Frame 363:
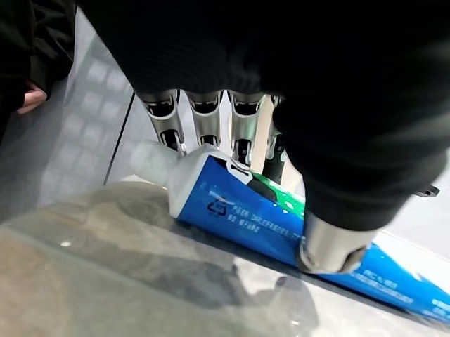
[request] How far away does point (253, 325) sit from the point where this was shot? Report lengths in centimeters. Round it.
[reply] 10 cm
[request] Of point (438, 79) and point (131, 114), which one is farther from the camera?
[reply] point (131, 114)
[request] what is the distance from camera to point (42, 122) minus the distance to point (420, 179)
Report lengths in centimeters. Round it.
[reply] 47 cm
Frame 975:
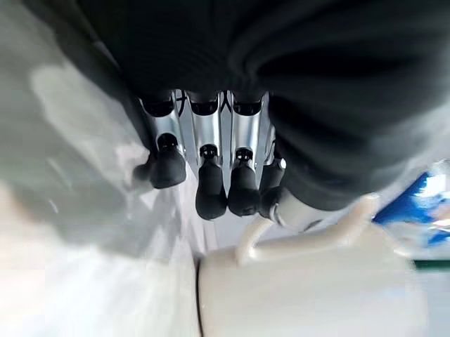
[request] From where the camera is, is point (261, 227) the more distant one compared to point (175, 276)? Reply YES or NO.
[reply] YES
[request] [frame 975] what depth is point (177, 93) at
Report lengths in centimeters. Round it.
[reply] 11 cm
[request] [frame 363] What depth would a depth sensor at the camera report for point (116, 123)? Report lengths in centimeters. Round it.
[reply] 54 cm
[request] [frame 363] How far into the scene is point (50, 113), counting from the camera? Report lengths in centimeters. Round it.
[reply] 54 cm
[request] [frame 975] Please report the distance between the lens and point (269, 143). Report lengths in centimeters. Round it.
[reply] 14 cm
